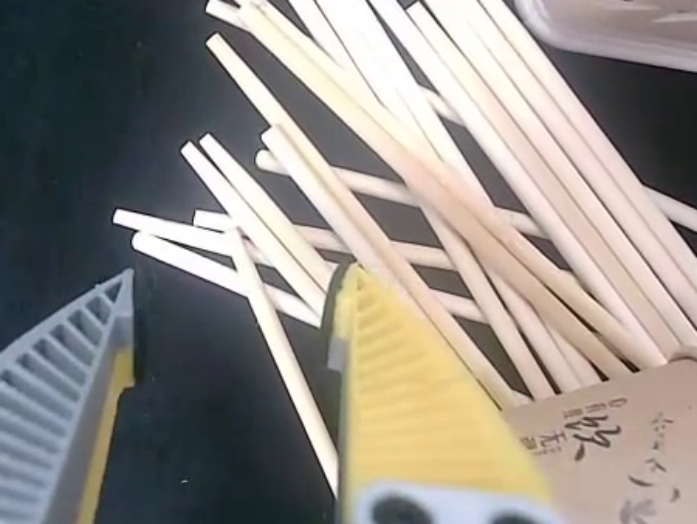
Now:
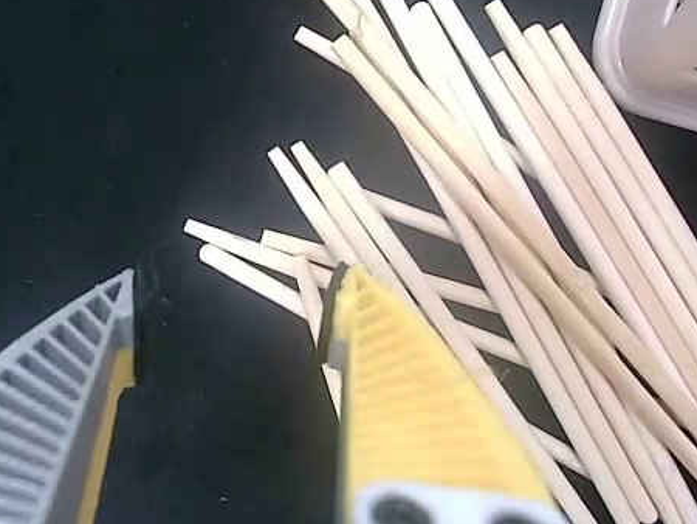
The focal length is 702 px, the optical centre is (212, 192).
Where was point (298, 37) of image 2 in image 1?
[209, 9]
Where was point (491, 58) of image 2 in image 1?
[407, 10]
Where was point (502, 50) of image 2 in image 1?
[417, 1]
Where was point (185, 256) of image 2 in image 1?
[117, 246]
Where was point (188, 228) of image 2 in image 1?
[117, 218]
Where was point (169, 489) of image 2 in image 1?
[130, 475]
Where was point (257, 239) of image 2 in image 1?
[189, 221]
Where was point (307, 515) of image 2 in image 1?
[270, 485]
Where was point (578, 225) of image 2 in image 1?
[509, 168]
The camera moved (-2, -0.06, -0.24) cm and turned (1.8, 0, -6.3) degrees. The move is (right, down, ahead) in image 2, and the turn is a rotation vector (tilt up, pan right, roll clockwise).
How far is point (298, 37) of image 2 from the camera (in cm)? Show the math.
Same point in image 1: (209, 9)
Lens distortion: small
Corrected for the turn = (209, 9) rotated by (-1.8, 0, 6.3) degrees = (228, 33)
Parallax in x = 228 - 298 = -70 px
Pixels from centre = 228 - 212 = 16 px
Depth = (focal length * move right - pixels from centre * move ahead) / parallax = (702 * (-2) - 16 * (-0.24)) / (-70) = (-1404 - (-3.84)) / (-70) = -1400.16 / (-70) = 20.0 cm
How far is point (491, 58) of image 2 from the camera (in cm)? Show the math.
Same point in image 1: (407, 10)
Lens distortion: small
Corrected for the turn = (407, 10) rotated by (-1.8, 0, 6.3) degrees = (423, 56)
Parallax in x = 423 - 491 = -68 px
Pixels from centre = 423 - 212 = 211 px
Depth = (focal length * move right - pixels from centre * move ahead) / parallax = (702 * (-2) - 211 * (-0.24)) / (-68) = (-1404 - (-50.64)) / (-68) = -1353.36 / (-68) = 19.9 cm
